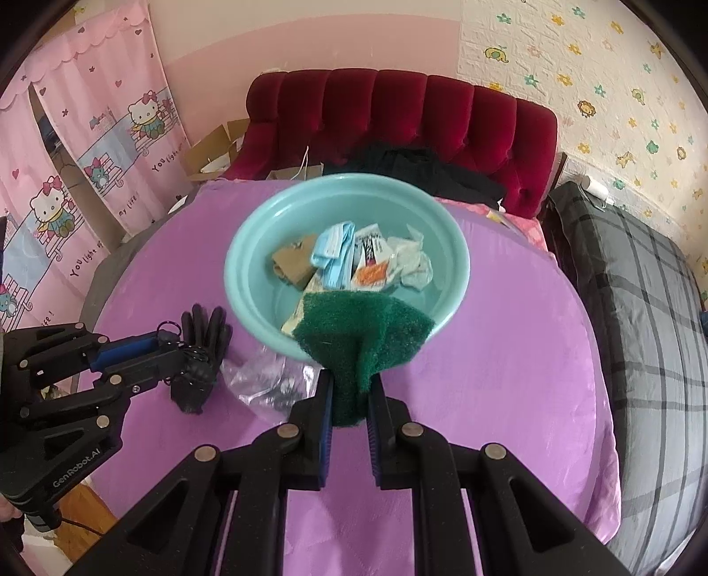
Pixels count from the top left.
closer one? the surface at (437,169) / the black glove @ (199,354)
A. the surface at (437,169)
B. the black glove @ (199,354)
Answer: B. the black glove @ (199,354)
Which is farther away in this picture, the surface at (568,233) or the purple quilted table @ (509,354)?
A. the purple quilted table @ (509,354)
B. the surface at (568,233)
Answer: B. the surface at (568,233)
Depth to the surface at (374,215), please.
A. 17.8 cm
B. 37.3 cm
Answer: B. 37.3 cm
What is the Euclidean distance between the surface at (568,233) and the purple quilted table @ (509,354)?
A. 92.5 cm
B. 42.1 cm
C. 203.1 cm
Answer: A. 92.5 cm
What depth does the camera see the teal basin @ (239,274) at?
A. 80.9 cm
B. 47.6 cm
C. 28.0 cm
Answer: C. 28.0 cm
Can you tell me which is farther away, the surface at (504,289) or the surface at (516,352)?
A. the surface at (504,289)
B. the surface at (516,352)
Answer: A. the surface at (504,289)
Depth estimate for the surface at (386,255), please.
A. 17.3 cm
B. 32.9 cm
Answer: B. 32.9 cm
